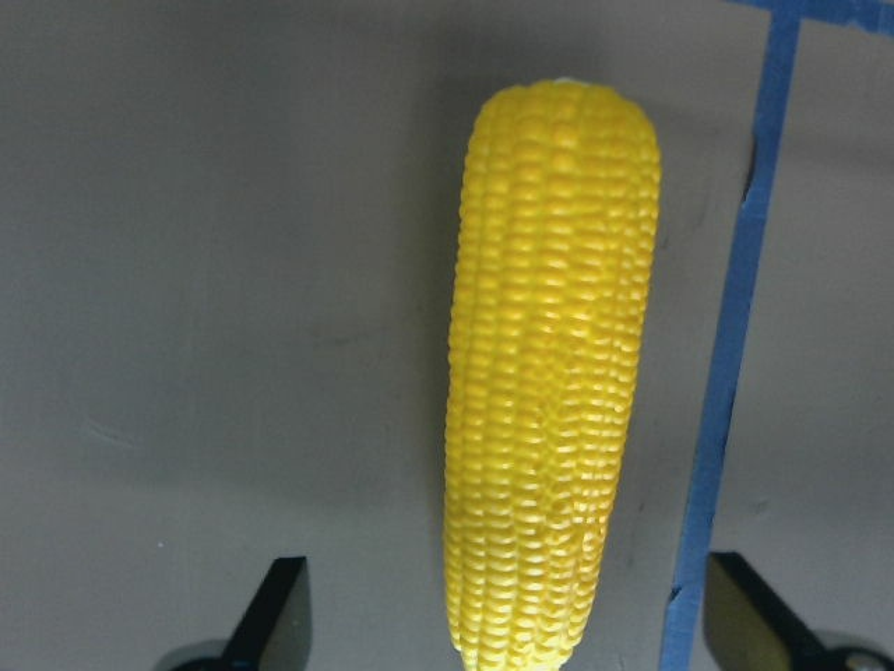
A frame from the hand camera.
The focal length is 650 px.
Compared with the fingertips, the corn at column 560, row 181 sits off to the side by 1.3 cm right.
